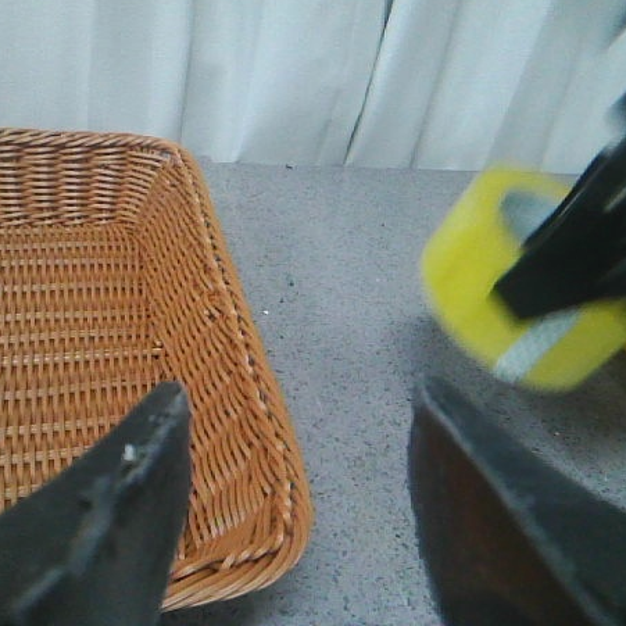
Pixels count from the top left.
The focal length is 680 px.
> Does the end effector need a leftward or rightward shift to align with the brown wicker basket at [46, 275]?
left
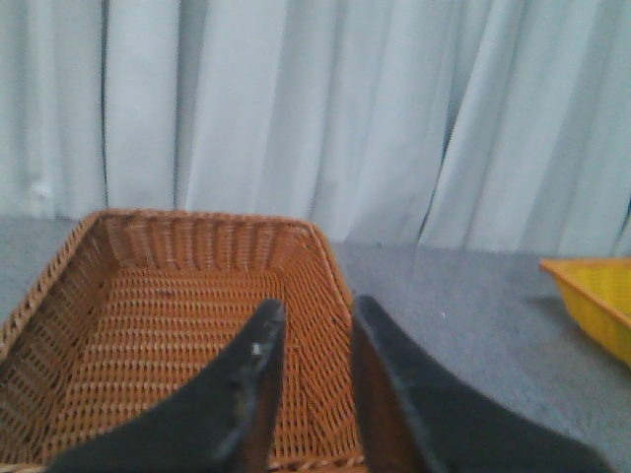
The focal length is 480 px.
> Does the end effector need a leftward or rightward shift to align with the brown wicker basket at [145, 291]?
left
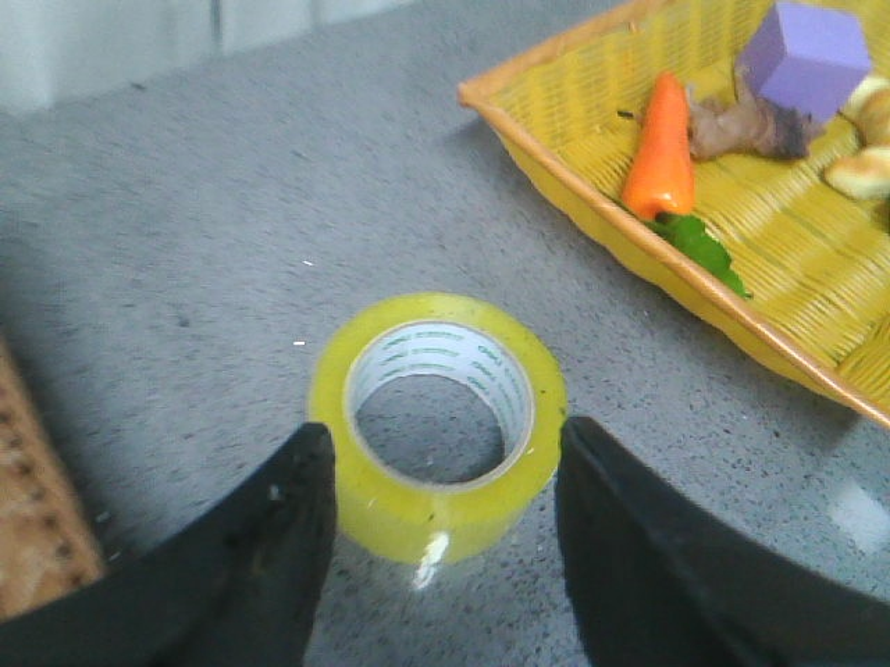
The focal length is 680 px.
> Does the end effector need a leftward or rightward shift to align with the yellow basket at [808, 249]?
right
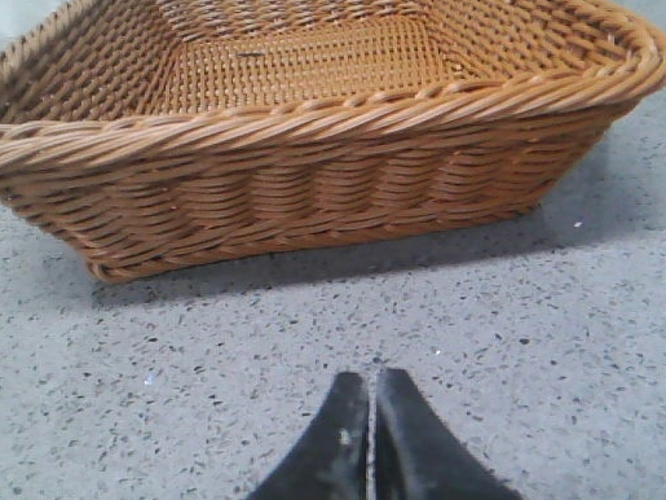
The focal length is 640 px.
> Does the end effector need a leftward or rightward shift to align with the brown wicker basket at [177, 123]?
left
